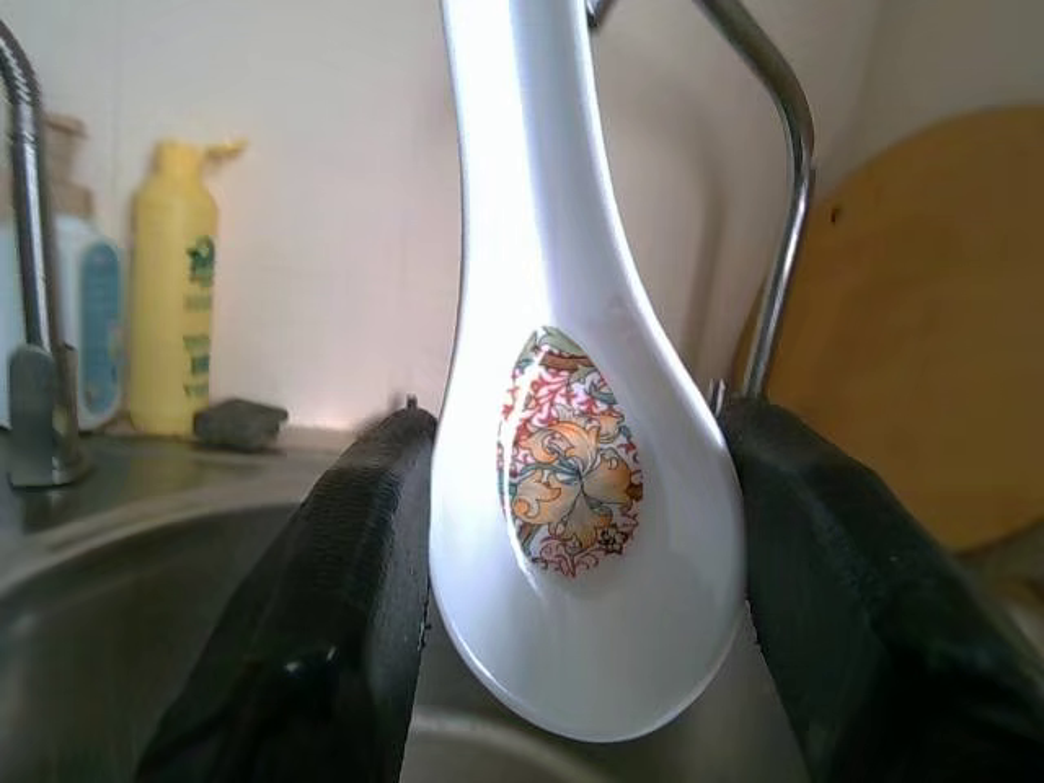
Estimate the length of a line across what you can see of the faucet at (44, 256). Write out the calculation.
Physical span ≈ 19.6 cm
Endpoints: (41, 101), (49, 487)
Span in the image = √((49 − 41)² + (487 − 101)²) = 386 px
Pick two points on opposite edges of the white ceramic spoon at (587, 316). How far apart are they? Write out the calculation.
Physical span ≈ 10.1 cm
Endpoints: (587, 39), (587, 739)
Span in the image = 739 − 39 = 700 px
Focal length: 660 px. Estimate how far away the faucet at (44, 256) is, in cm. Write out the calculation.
Depth = focal length × physical span / span in the image = 660 × 19.6 / 386 = 33.5 cm
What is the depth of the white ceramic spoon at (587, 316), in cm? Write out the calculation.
Depth = focal length × physical span / span in the image = 660 × 10.1 / 700 = 9.5 cm
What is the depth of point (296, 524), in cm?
6.9
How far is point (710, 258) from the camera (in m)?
0.549
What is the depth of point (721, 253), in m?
0.550
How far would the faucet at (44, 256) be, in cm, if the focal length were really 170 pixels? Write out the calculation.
Depth = focal length × physical span / span in the image = 170 × 19.6 / 386 = 8.6 cm
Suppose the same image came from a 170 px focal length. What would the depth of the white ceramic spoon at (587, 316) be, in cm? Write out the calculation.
Depth = focal length × physical span / span in the image = 170 × 10.1 / 700 = 2.5 cm
